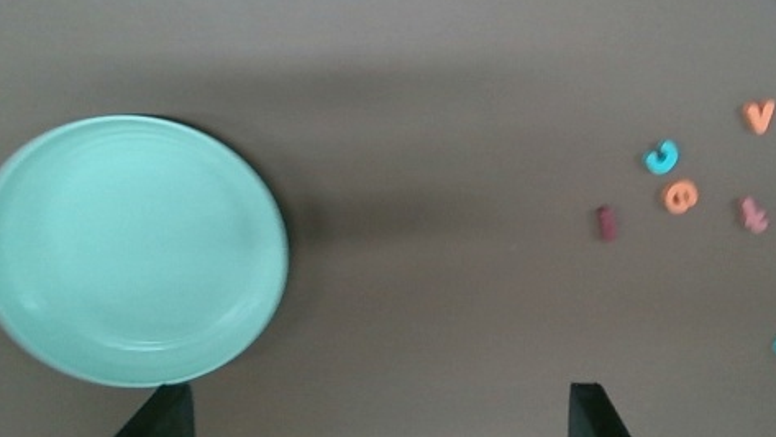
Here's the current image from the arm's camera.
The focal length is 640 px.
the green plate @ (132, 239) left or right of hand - left
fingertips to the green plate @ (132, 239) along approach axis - 27.9 centimeters
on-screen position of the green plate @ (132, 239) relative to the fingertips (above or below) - above
